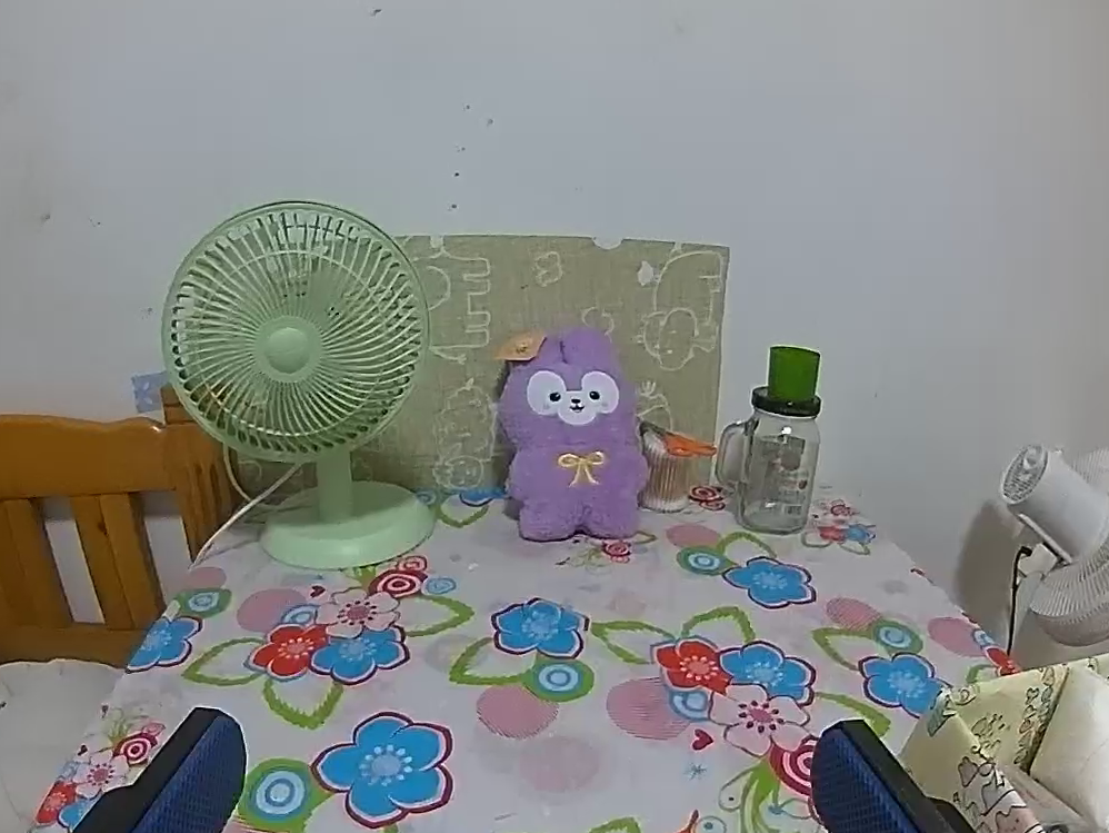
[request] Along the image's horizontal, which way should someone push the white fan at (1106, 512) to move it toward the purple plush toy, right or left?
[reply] left
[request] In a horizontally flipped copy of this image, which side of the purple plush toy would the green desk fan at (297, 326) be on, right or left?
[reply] right
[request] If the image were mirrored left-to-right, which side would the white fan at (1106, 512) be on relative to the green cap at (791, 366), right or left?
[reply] left
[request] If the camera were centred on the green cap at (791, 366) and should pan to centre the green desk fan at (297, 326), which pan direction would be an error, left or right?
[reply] right
